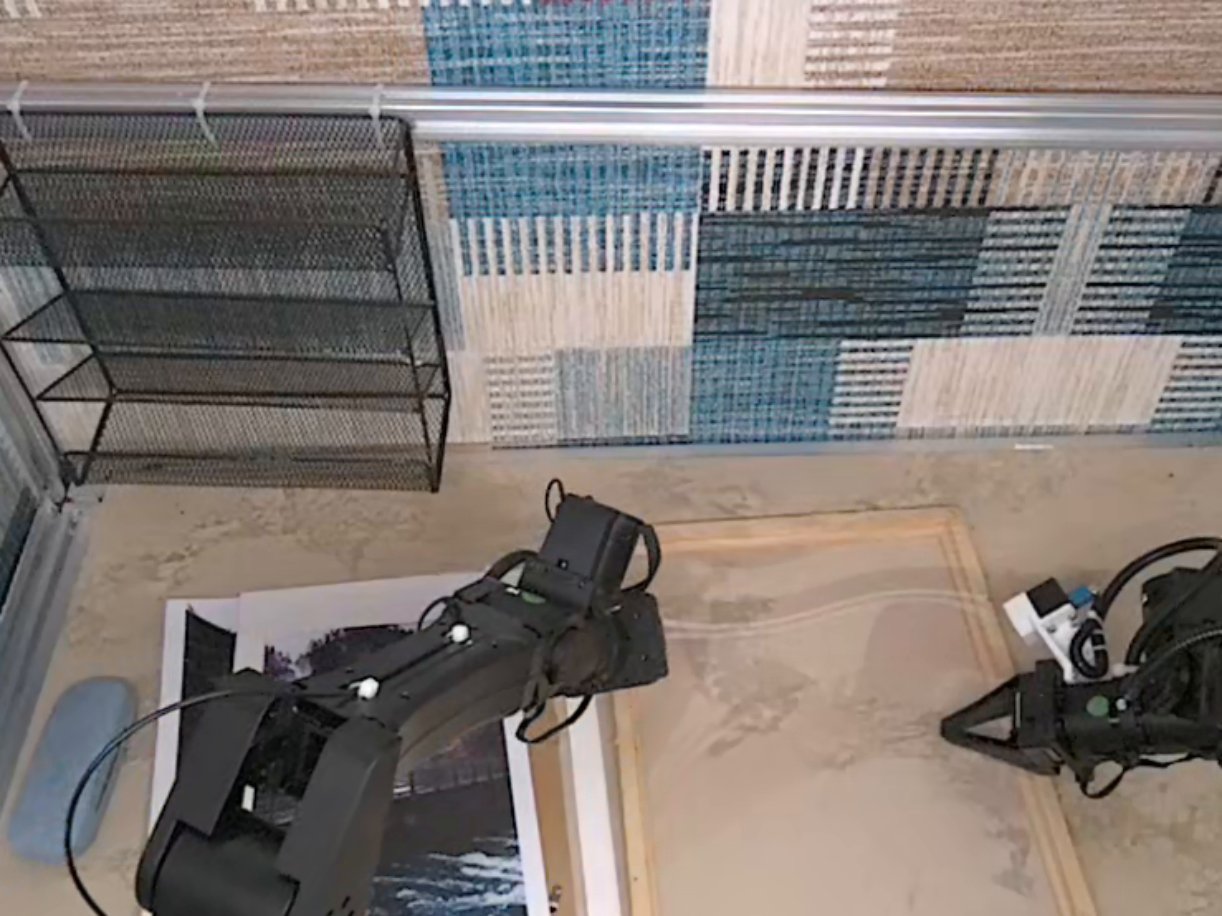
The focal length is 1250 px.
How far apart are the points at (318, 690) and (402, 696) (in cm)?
4.2
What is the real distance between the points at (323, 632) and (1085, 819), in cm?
65.0
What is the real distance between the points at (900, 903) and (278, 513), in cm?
66.3
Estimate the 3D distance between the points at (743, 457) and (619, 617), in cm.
37.8
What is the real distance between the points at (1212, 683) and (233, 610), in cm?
78.2
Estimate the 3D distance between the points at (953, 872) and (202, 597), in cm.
68.1
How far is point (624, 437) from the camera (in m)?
1.268
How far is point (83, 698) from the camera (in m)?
1.034
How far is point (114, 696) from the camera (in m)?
1.023
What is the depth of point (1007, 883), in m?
0.947
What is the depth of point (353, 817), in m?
0.559
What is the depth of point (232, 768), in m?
0.577
